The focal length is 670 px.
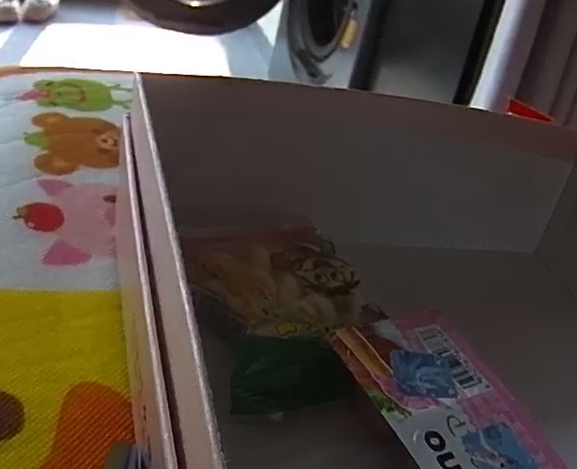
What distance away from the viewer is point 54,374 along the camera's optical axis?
18.3cm

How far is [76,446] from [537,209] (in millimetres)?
213

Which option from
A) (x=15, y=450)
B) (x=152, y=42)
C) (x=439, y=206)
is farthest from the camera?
(x=152, y=42)

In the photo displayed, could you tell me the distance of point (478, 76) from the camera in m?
0.893

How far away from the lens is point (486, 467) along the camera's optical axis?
16.7cm

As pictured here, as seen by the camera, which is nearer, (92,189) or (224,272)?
(224,272)

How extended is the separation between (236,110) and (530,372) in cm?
13.6

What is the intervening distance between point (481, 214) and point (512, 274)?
1.12 inches

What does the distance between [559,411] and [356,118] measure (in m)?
0.123

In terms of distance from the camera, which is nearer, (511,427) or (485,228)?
(511,427)

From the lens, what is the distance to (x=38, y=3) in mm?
2015

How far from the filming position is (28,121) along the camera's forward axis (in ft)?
0.997

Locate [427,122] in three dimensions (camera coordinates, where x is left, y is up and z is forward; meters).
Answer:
(-0.052, 0.042, 0.243)

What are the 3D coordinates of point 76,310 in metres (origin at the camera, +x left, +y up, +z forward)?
(0.068, -0.024, 0.207)

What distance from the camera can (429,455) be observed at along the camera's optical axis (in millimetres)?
167

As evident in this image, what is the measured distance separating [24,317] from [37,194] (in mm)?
73

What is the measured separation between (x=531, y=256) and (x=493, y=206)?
0.035 meters

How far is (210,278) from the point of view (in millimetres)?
202

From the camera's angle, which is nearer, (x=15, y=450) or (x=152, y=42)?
(x=15, y=450)

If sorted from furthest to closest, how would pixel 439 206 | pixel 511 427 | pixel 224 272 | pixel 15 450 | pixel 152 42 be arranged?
pixel 152 42 > pixel 439 206 > pixel 224 272 > pixel 511 427 > pixel 15 450

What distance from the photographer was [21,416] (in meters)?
0.168

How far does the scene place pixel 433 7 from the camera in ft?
3.376

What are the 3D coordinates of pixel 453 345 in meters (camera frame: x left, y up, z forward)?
(-0.053, -0.033, 0.203)
